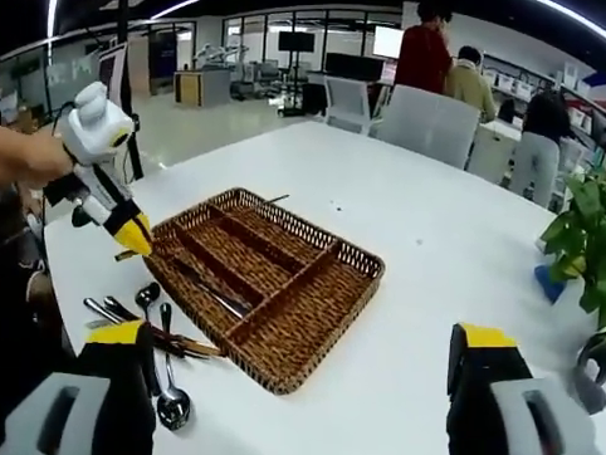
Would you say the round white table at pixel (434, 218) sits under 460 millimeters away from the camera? No.
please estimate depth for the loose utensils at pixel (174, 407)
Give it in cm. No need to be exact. It's 23 centimeters away.
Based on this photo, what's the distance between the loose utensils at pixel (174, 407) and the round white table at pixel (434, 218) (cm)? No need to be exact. Roughly 66 centimeters in a straight line.
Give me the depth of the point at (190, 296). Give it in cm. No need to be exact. The camera is 38 centimeters from the point at (190, 296).
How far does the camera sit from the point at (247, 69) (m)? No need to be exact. Looks like 5.31 meters.
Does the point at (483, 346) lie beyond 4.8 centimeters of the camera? Yes.
